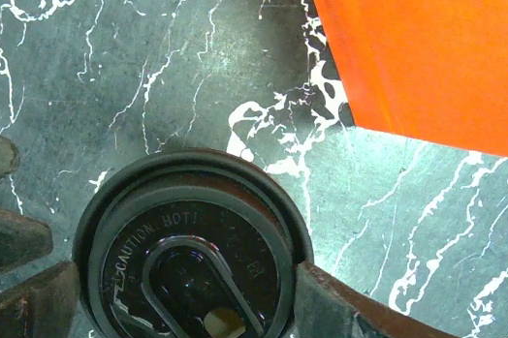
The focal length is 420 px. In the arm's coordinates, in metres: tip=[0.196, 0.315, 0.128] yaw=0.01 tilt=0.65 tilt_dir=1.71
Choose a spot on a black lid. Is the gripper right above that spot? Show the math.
Black lid: at (185, 265)
Going straight down, the gripper lands at: (182, 270)
Gap right in the image: about 0.002 m
Gap up in the image: about 0.005 m
Image right, in the arm's axes = (cos(yaw), sin(yaw)) = (cos(0.01), sin(0.01)) = (1.000, 0.010)
Image up, in the arm's axes = (-sin(yaw), cos(yaw)) = (-0.010, 1.000)
Move = gap right * image right + gap up * image up = 0.002 * (1.000, 0.010) + 0.005 * (-0.010, 1.000) = (0.002, 0.005) m
New position = tip + move = (0.196, 0.315) + (0.002, 0.005) = (0.198, 0.320) m
Distance to move = sqrt(0.002^2 + 0.005^2) = 0.005 m
Lined up (within 0.02 m)? 0.005 < 0.02, so yes
